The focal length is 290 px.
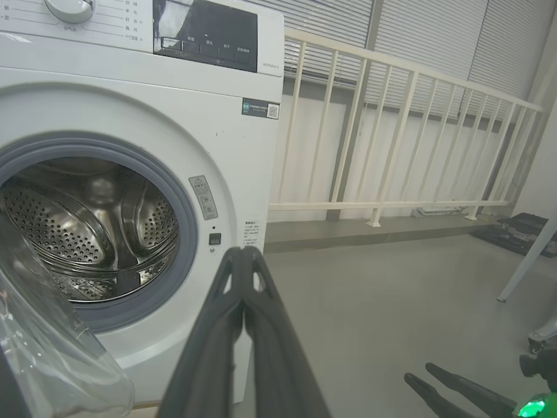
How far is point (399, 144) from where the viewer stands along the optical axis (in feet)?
5.514

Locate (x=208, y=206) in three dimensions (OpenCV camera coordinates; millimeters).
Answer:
(-117, -4, 472)

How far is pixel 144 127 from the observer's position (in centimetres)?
38.1

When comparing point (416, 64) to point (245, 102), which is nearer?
point (245, 102)

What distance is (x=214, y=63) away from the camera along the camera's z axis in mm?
385

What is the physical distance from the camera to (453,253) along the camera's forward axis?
1741 mm

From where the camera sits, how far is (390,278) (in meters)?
1.376

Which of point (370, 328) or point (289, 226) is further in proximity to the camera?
point (289, 226)

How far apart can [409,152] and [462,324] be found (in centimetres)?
102.9

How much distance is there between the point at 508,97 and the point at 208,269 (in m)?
2.357

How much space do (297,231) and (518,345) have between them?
0.989 metres

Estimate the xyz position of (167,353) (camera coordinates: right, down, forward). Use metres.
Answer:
(-0.204, 0.267, 0.515)

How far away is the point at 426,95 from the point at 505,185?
1263mm

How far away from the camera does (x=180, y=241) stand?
0.474m

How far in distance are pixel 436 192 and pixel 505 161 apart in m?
0.721

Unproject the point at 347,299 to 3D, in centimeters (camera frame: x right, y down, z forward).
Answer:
(27.3, 36.0, 117.6)

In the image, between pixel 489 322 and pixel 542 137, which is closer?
pixel 489 322

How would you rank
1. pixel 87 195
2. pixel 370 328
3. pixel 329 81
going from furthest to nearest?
pixel 329 81 → pixel 370 328 → pixel 87 195

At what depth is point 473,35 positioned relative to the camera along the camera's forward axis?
5.631 feet

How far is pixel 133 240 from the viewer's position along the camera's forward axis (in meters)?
0.755

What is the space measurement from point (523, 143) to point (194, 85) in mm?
2758

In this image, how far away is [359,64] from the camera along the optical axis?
1481mm

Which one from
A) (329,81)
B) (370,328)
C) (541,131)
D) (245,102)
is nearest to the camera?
(245,102)
